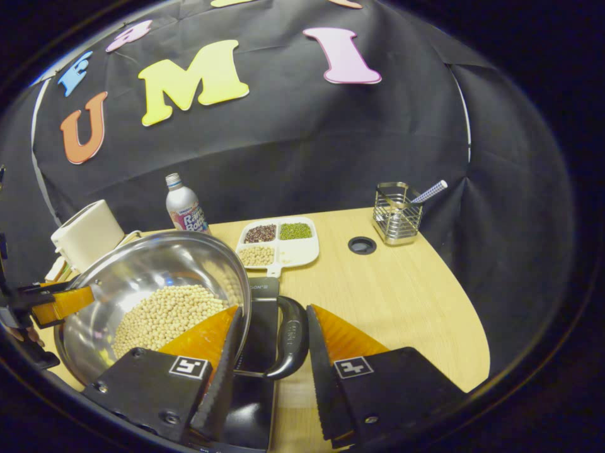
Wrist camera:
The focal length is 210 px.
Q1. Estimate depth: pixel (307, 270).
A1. 33 cm

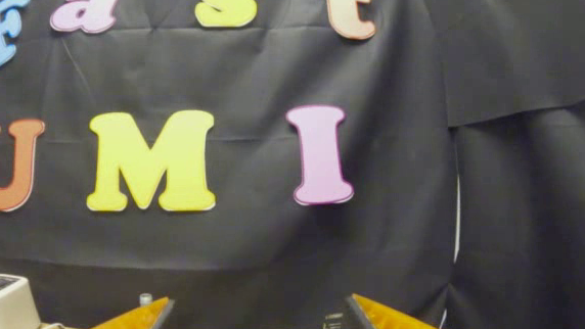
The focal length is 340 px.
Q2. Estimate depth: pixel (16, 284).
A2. 53 cm

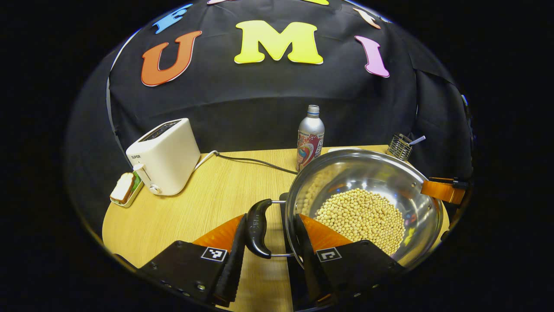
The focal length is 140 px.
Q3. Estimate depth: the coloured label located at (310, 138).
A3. 29 cm

